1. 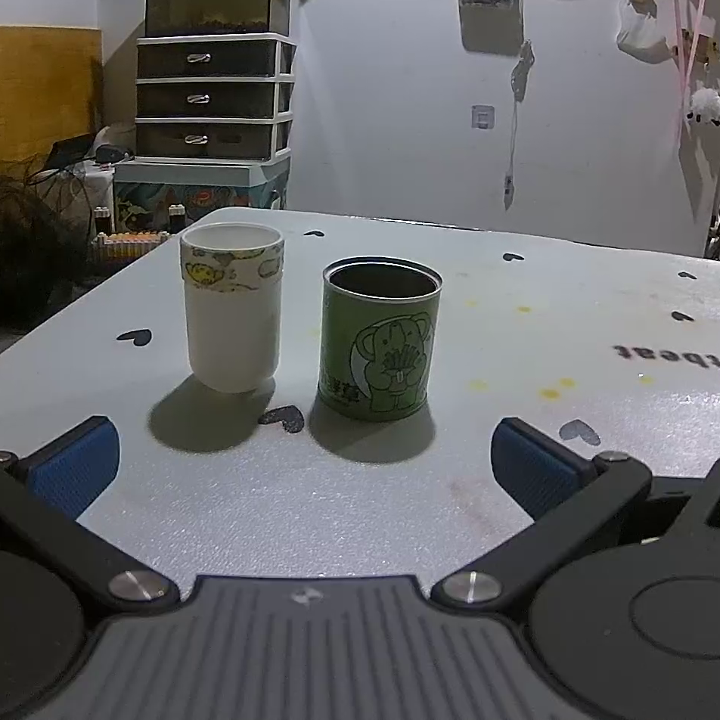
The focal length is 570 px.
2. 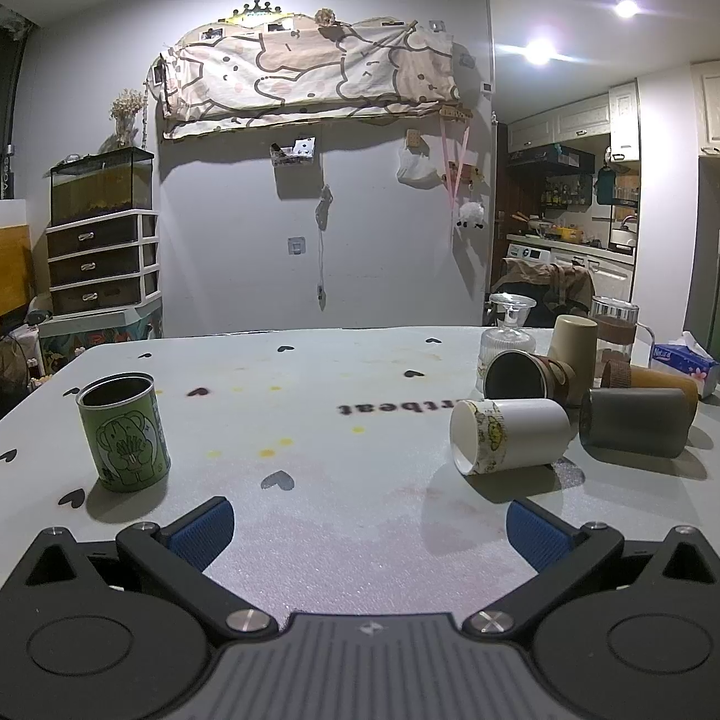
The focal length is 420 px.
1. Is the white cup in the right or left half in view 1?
left
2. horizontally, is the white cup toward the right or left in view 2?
right
